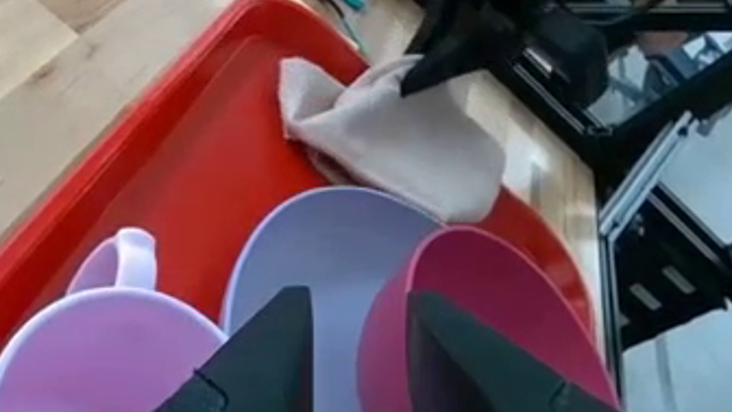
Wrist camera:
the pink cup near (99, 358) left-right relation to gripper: Left.
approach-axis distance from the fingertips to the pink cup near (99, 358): 10.3 centimeters.
